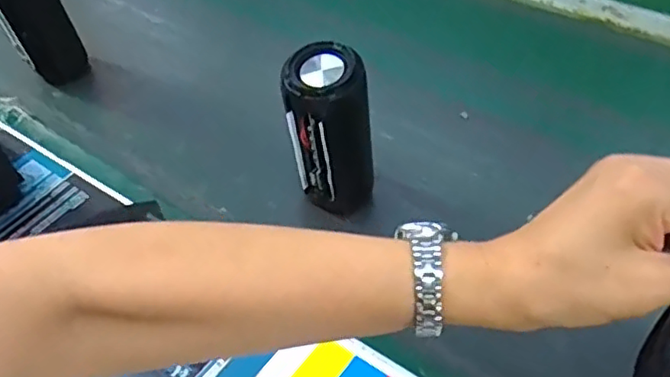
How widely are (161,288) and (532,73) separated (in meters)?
0.483

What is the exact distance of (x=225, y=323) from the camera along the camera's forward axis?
0.289m

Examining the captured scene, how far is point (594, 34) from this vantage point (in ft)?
2.206

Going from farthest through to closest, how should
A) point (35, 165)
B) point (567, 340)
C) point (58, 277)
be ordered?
point (35, 165), point (567, 340), point (58, 277)

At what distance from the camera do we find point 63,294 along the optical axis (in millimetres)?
265

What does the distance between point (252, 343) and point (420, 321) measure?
0.272 ft

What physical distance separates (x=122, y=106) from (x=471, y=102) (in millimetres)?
372

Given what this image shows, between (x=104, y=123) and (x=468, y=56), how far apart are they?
1.266ft

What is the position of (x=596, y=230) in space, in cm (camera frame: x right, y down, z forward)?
(11.5, 1.8, 26.9)

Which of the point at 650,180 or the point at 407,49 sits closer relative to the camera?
the point at 650,180

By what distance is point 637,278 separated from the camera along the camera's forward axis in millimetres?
266

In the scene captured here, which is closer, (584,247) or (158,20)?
(584,247)

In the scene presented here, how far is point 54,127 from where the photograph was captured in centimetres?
61.3

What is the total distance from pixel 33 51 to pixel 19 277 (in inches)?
17.95

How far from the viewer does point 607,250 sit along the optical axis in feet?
0.880

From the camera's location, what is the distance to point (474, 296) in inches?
11.11

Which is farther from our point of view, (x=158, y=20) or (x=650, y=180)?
(x=158, y=20)

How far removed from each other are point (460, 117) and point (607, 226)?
351mm

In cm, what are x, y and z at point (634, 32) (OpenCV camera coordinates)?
(33.1, -17.2, 67.4)

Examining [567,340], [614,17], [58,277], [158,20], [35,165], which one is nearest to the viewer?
[58,277]

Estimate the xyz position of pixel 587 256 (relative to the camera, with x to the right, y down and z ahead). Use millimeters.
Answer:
(112, 30, 270)

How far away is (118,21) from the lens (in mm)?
769

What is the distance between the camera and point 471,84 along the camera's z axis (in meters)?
0.619
